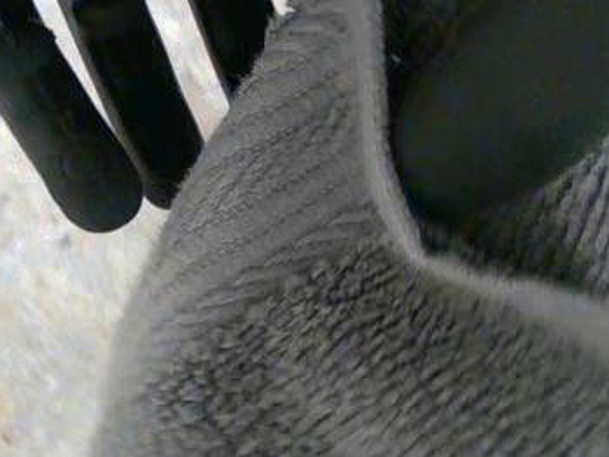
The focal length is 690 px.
Work out how far the spot at pixel [193, 76] is from the camera's viewpoint.

61.4 centimetres

How far back from the lens is the spot at pixel [49, 363]?

53.9 centimetres

Tell me how far into the scene the spot at pixel [39, 366] sits, measured from the camera.

53.7 centimetres

